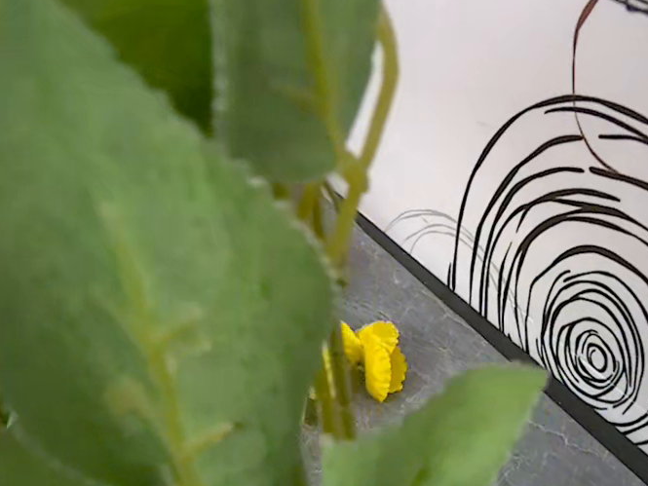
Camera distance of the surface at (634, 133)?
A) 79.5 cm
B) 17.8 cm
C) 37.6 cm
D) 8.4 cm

C) 37.6 cm

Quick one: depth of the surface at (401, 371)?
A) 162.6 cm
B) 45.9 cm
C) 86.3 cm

B) 45.9 cm

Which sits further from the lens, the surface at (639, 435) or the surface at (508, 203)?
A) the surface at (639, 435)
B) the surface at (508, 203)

B) the surface at (508, 203)

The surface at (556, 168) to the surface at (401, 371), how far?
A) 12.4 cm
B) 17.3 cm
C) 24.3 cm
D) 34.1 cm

B) 17.3 cm

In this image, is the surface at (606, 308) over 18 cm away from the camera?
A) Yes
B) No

A) Yes

